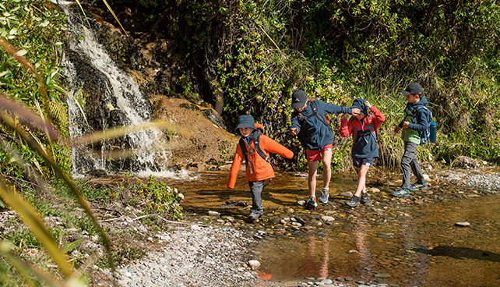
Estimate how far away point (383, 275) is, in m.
4.19
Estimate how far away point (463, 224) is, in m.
5.94
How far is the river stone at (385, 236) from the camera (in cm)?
551.6
